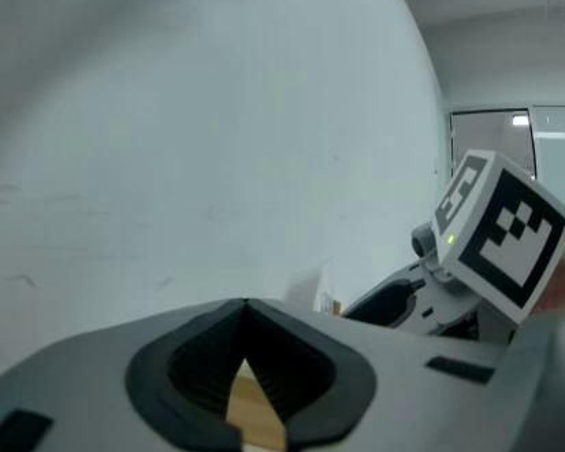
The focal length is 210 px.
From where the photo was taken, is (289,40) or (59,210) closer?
(59,210)

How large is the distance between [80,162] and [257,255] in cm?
21.6

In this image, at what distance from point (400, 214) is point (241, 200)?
629mm

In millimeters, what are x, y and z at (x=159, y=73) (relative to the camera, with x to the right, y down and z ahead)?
(-111, -143, 139)

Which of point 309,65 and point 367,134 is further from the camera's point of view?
point 367,134

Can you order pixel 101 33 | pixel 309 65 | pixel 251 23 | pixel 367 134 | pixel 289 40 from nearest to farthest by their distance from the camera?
pixel 101 33
pixel 251 23
pixel 289 40
pixel 309 65
pixel 367 134

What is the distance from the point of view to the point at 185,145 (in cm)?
17.4

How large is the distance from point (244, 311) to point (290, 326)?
0.111 ft

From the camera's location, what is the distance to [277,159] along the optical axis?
0.847ft

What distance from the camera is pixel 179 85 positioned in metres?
0.156

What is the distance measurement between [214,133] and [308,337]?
0.198m

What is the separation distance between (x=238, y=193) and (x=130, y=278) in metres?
0.143

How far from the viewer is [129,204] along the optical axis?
147 mm

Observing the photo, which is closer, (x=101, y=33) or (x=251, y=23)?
(x=101, y=33)

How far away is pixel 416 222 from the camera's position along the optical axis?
892 millimetres

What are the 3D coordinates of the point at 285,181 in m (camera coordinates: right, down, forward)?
(0.005, -0.060, 0.275)

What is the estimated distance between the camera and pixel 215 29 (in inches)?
6.47

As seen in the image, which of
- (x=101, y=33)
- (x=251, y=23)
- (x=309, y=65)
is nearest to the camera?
(x=101, y=33)

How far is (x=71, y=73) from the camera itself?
3.37 inches

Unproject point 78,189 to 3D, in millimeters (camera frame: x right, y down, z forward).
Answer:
(-161, -25, 114)

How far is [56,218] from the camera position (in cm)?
10.5

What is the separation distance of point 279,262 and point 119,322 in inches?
8.17

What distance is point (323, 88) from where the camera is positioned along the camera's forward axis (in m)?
0.308
